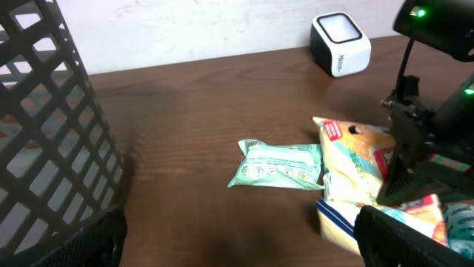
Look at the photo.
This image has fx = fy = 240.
aligned with the green packet seen at (278, 166) within 5 cm? Reply YES or NO. Answer: NO
Are the gripper fingertips closer than 48 cm to the snack bag seen at (358, 144)? Reply YES or NO. Answer: YES
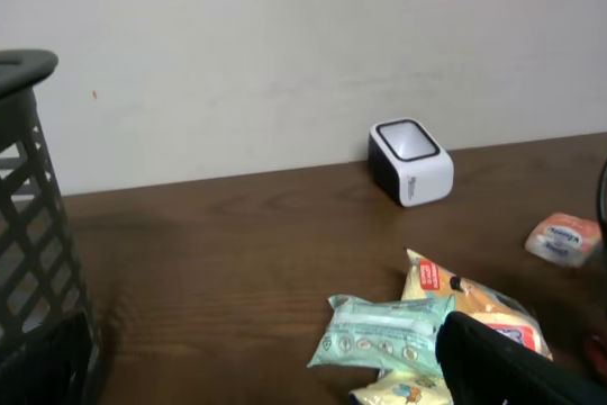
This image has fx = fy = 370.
Are the gripper fingertips closer than 45 cm to the snack bag seen at (491, 308)? Reply YES or NO. Answer: YES
